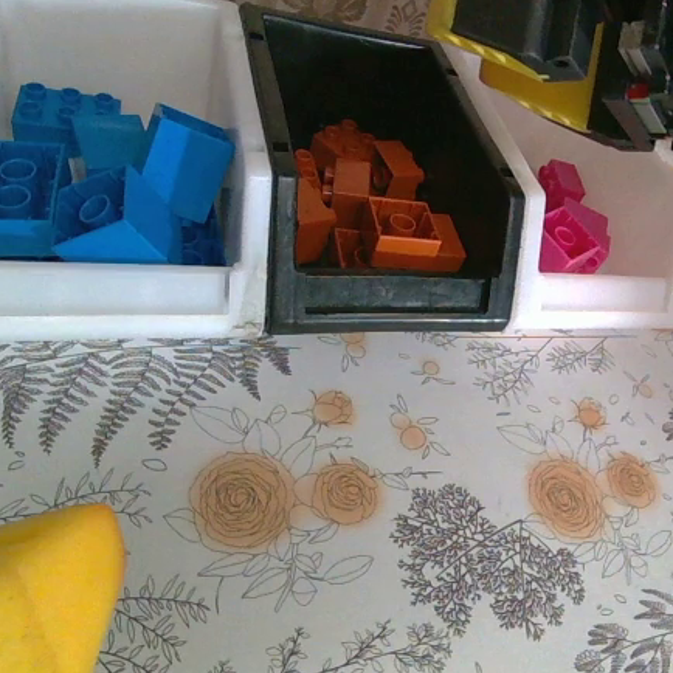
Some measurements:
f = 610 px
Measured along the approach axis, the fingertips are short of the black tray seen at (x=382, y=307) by 7.0 inches.
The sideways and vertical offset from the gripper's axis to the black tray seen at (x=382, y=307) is 0.5 inches left and 1.9 inches down.
